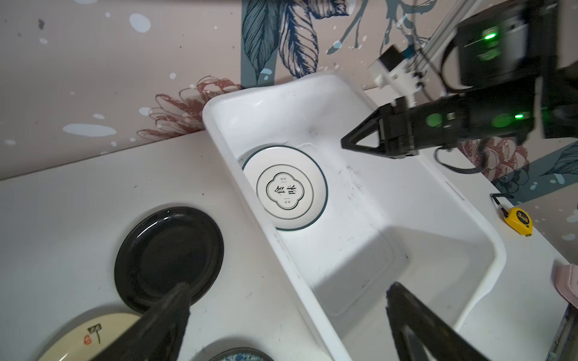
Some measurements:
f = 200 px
> Quick sanity check: the black plate at (168, 260) more than 200 millimetres out from the camera? Write 1 for yes and 0 for no.
1
> So how far is the spot at (180, 45) from the spot at (69, 138)? Report lengths in millimeters. Roughly is fine.
243 millimetres
> how far is it the spot at (140, 324) to the black plate at (168, 260)
Report lengths in millimeters. Roughly is fine.
300 millimetres
> camera to the spot at (180, 45) distance pls
Report lengths in millimeters. Roughly is fine.
331 millimetres
